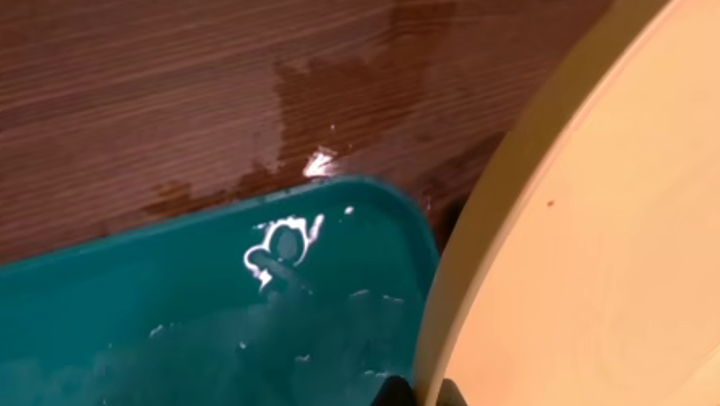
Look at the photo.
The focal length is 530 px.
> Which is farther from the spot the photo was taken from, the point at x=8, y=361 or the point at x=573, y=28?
the point at x=573, y=28
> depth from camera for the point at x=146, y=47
31.8 cm
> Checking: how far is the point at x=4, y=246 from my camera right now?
28.8 cm
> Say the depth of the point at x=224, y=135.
31.9 cm
